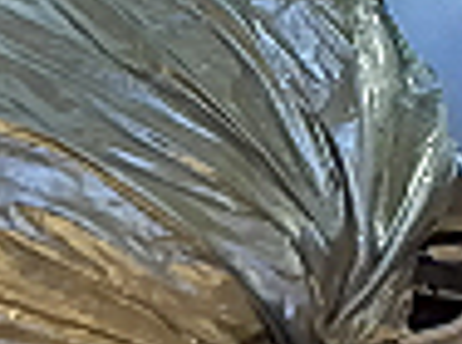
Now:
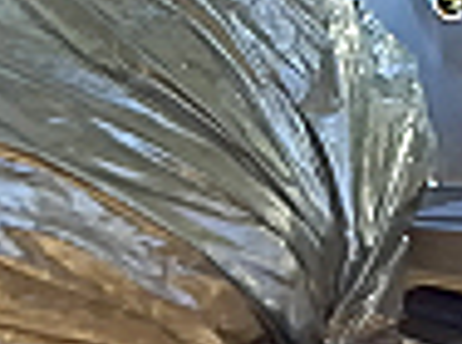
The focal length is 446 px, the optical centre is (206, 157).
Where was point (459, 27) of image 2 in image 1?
out of view
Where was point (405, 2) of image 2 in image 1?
out of view
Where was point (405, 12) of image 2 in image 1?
out of view
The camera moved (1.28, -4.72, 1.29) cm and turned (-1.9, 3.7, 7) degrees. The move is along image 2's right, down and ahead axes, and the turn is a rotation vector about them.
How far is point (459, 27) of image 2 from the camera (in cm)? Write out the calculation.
In image 1: out of view, so can't triangulate
Estimated depth: about 59.0 cm
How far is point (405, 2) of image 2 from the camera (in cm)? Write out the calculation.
In image 1: out of view, so can't triangulate
Estimated depth: about 57.2 cm
